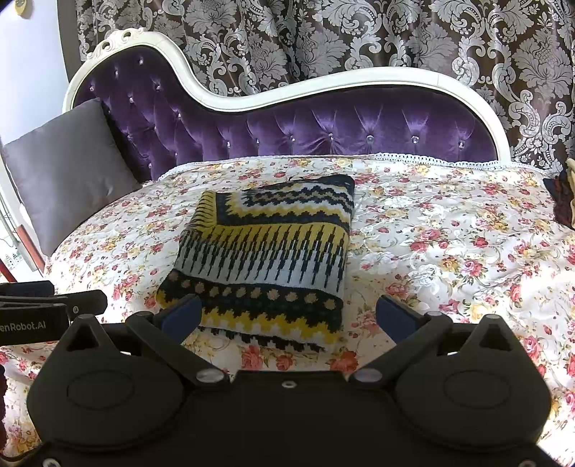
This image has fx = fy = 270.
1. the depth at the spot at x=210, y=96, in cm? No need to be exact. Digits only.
65
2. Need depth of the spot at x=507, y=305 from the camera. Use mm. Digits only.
193
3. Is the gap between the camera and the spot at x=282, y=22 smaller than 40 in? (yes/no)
Yes.
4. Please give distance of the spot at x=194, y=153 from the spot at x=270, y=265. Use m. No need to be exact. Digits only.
0.58
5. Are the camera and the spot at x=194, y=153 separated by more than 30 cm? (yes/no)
Yes.
